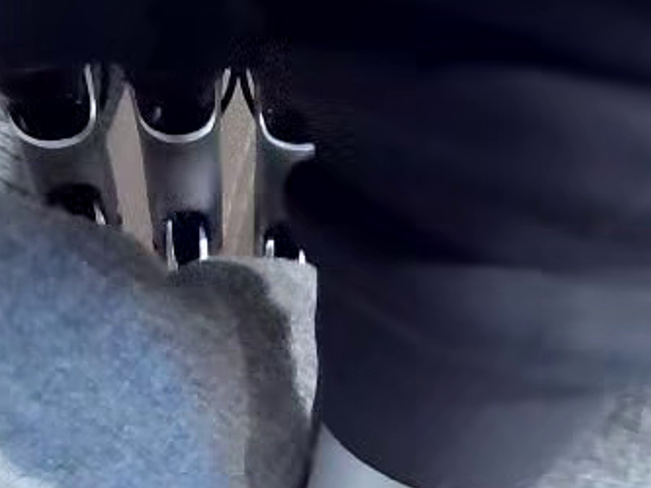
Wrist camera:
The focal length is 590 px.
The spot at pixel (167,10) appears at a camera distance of 8.0 centimeters.
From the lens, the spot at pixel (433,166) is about 6.0 centimeters away.
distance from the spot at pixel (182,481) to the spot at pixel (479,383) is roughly 4.2 centimeters
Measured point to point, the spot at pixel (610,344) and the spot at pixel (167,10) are 6.6 centimeters apart.
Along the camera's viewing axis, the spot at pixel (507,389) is 6.4 centimeters out.
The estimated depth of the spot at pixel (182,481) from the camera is 7.7 centimeters.
